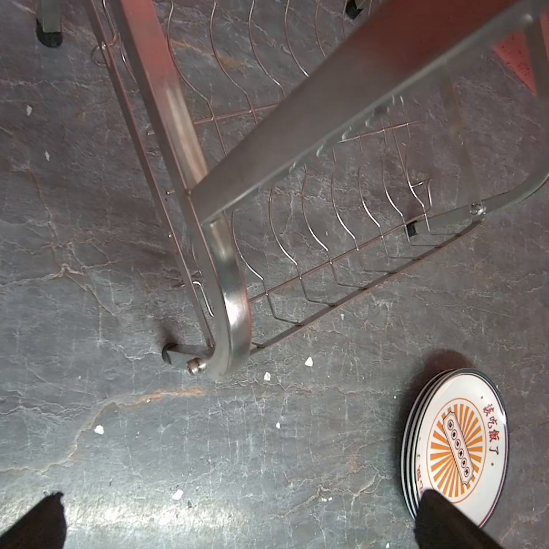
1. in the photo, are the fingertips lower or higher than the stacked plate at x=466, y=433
lower
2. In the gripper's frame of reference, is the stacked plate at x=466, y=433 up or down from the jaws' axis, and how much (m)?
0.223 m down
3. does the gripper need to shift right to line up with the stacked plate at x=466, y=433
yes
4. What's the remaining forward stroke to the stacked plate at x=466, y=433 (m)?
0.250 m
